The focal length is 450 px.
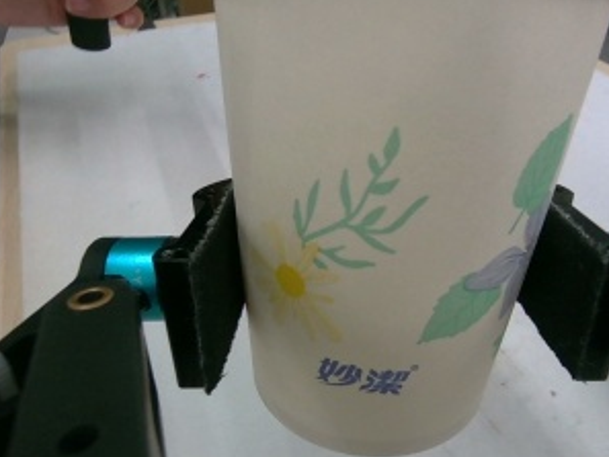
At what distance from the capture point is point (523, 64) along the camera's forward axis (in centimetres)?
5.6

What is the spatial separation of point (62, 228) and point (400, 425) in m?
0.242

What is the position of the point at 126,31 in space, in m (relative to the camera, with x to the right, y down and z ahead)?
(-0.186, -0.207, 0.487)

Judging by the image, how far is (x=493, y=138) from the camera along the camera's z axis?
0.199 ft

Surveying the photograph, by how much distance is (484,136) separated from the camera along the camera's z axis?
60 mm

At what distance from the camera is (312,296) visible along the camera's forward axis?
0.078m

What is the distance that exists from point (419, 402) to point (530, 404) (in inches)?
4.96

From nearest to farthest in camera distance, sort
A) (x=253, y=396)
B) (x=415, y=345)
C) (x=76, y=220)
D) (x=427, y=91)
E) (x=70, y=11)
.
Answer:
1. (x=427, y=91)
2. (x=415, y=345)
3. (x=253, y=396)
4. (x=76, y=220)
5. (x=70, y=11)

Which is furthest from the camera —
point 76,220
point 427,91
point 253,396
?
point 76,220

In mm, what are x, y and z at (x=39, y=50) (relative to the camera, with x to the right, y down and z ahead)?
(-255, -173, 455)

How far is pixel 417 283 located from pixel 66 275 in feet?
0.725

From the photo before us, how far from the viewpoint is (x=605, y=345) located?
7.4 cm

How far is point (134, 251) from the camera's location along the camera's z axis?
3.32 inches

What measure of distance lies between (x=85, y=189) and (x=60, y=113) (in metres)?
0.110

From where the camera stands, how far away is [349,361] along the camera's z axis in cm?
8.2

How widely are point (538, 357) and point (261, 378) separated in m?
0.153

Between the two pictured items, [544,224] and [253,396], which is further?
[253,396]

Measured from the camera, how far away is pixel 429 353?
0.080 meters

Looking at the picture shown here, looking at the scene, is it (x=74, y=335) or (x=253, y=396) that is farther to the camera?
(x=253, y=396)

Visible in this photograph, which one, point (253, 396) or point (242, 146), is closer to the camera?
point (242, 146)

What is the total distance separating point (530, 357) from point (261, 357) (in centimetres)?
15.3

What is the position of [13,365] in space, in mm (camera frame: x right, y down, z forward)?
(-45, 21, 72)

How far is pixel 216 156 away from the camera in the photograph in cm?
31.6
